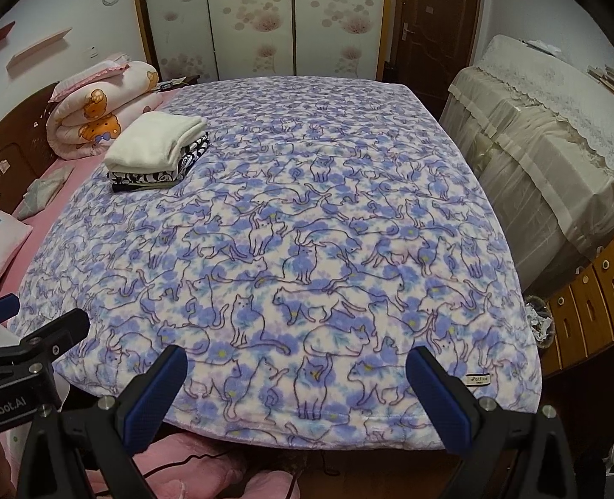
Query: As seen in the photo, which lies farther from the camera: the spot at pixel 422,475 or the spot at pixel 138,318?
Result: the spot at pixel 422,475
Query: how far away is the spot at pixel 284,461 from the camera in this shot
Result: about 0.635 meters
Query: I need to know which is nearer the camera, the spot at pixel 103,121 or the spot at pixel 163,90.
Result: the spot at pixel 103,121
